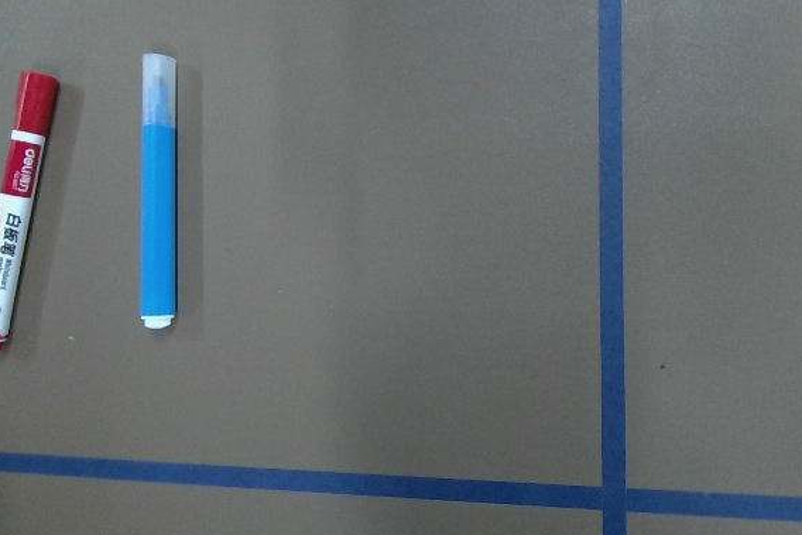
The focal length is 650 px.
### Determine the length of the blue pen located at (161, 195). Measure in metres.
~0.135 metres

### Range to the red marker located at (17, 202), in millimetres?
~332 millimetres

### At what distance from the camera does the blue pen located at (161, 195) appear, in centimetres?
~31.9 centimetres

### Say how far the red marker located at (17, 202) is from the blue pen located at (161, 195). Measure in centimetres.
~8.1 centimetres

